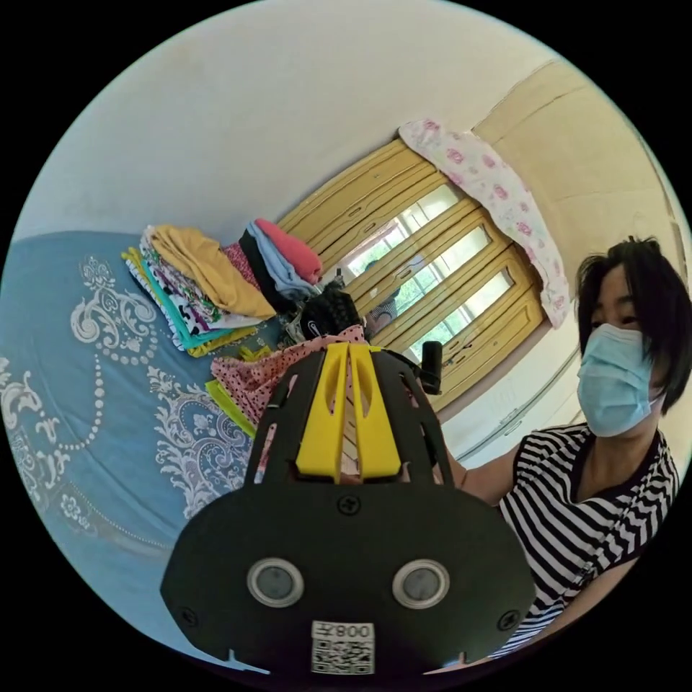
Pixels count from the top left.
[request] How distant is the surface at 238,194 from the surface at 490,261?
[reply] 142.5 centimeters
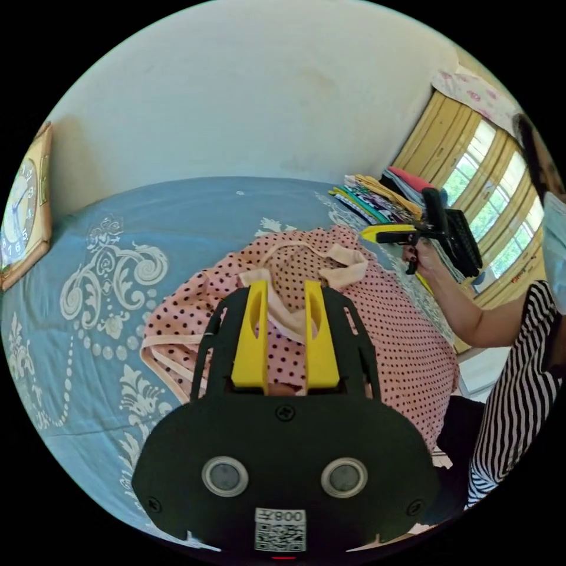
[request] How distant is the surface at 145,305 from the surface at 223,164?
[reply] 50.0 centimeters
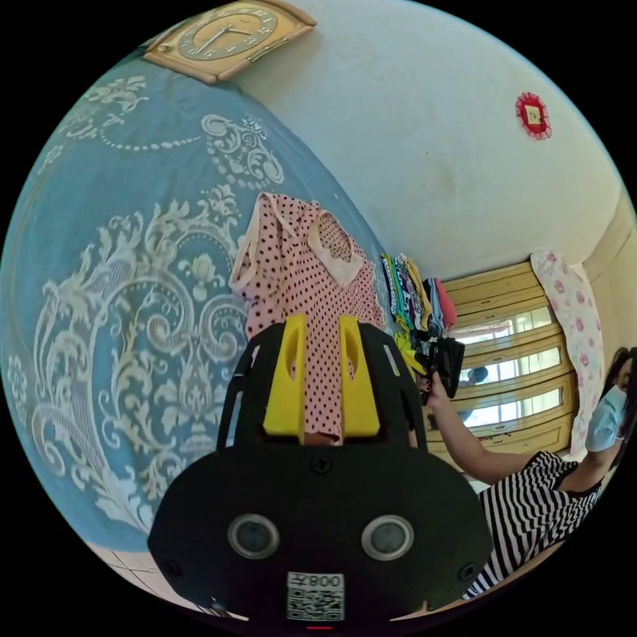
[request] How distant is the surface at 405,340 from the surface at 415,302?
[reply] 21.1 centimeters
